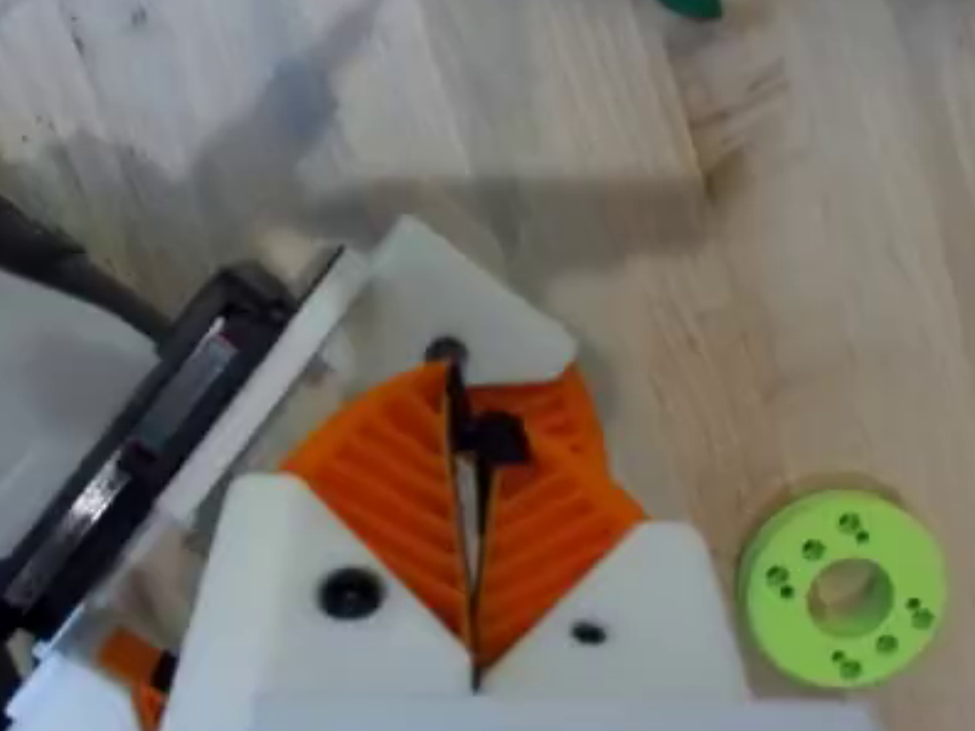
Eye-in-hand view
<question>How wide is the bright-green disc at (x=843, y=641), so I know how far to open the claw?</question>
<answer>~3.4 inches</answer>
<question>Which is closer to where the photo was taken from, the bright-green disc at (x=843, y=641) or the small black screw at (x=350, y=589)?</question>
<answer>The small black screw</answer>
